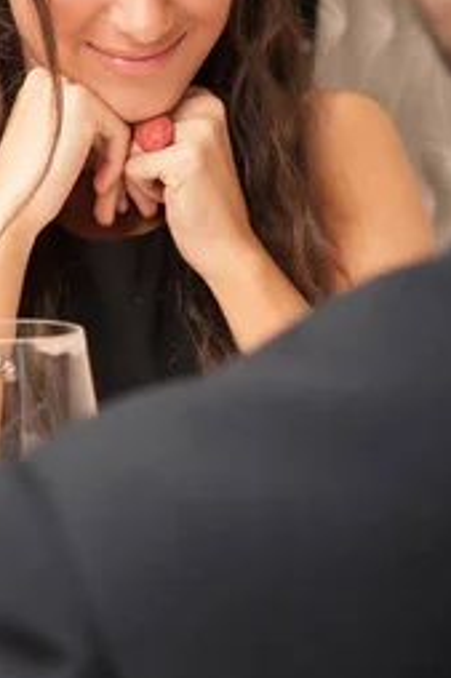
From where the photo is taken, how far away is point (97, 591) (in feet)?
1.70

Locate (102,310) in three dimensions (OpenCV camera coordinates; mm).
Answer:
(-116, -27, 2090)

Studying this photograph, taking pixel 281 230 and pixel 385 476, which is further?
pixel 281 230

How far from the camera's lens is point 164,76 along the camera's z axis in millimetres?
1953

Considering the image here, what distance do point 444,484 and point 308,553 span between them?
0.12 feet

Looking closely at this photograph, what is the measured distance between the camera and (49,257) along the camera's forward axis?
6.84 feet

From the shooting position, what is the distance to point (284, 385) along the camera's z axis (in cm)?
54

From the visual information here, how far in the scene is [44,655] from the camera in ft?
1.74

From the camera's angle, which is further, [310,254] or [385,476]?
[310,254]

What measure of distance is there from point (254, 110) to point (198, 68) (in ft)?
0.26

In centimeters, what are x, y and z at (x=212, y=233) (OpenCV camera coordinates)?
(-1, -9, 196)

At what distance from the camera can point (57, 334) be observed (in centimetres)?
120

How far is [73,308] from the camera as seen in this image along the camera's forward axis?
2.09 metres

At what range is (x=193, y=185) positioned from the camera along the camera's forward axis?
6.46 ft

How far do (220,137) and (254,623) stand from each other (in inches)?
59.8

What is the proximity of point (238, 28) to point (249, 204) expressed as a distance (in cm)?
17

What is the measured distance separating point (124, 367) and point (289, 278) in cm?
18

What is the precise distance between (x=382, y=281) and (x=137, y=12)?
1.33 m

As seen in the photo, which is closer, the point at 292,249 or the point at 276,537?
the point at 276,537

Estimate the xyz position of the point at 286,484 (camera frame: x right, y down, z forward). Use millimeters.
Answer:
(14, 34, 518)

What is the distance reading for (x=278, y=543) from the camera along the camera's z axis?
51cm
